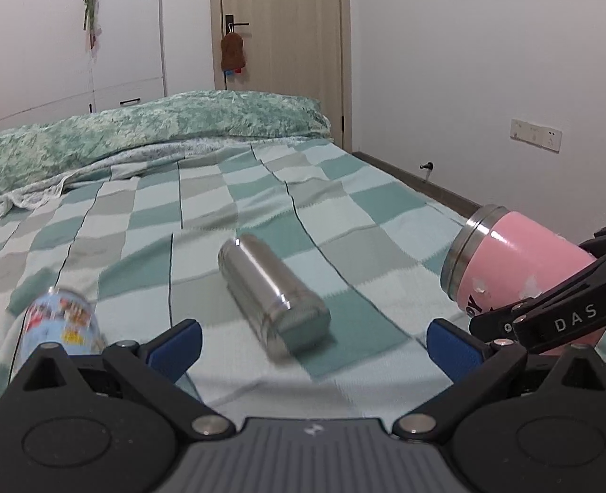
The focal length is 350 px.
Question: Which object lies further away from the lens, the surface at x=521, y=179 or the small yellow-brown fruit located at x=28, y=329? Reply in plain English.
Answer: I can't see the small yellow-brown fruit here.

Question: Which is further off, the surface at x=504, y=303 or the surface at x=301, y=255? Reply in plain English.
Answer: Of the surface at x=504, y=303 and the surface at x=301, y=255, the more remote from the camera is the surface at x=301, y=255.

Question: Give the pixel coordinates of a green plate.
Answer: I can't spot any green plate.

